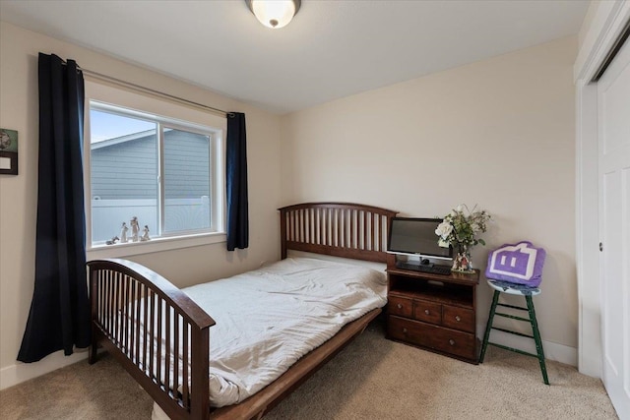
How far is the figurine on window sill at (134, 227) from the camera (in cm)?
244.5
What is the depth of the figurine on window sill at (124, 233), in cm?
239.1
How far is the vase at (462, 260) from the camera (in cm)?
230.3
